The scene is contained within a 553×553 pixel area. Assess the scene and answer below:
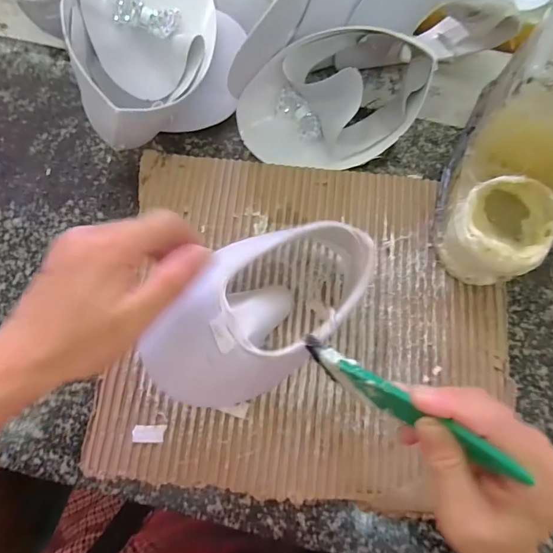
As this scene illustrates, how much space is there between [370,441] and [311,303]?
0.12 meters

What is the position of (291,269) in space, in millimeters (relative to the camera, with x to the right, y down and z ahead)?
(13, -6, 335)

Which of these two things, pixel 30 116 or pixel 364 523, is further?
pixel 30 116

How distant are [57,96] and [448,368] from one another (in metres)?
0.45

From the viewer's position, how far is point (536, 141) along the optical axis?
28.4 cm

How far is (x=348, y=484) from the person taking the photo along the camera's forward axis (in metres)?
0.29

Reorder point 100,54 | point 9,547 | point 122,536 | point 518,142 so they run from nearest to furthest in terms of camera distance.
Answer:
1. point 518,142
2. point 100,54
3. point 122,536
4. point 9,547

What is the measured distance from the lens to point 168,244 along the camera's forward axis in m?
0.21

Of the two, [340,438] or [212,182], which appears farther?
[212,182]

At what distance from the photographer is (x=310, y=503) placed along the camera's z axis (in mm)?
295

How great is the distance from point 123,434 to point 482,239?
12.31 inches

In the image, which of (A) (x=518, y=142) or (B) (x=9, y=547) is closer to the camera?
(A) (x=518, y=142)

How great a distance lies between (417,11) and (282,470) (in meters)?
0.41

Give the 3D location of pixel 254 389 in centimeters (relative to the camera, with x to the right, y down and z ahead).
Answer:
(-1.7, 8.9, 30.7)

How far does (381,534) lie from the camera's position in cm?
29.2

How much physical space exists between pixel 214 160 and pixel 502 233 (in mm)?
257

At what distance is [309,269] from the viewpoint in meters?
0.34

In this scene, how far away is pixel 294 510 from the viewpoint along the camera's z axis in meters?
0.30

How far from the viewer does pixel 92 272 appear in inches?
7.29

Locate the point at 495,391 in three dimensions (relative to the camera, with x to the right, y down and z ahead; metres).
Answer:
(0.174, 0.092, 0.311)

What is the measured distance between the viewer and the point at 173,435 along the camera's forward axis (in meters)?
0.30

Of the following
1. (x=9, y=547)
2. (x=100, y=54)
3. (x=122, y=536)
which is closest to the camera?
(x=100, y=54)

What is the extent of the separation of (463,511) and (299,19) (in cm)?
34.9
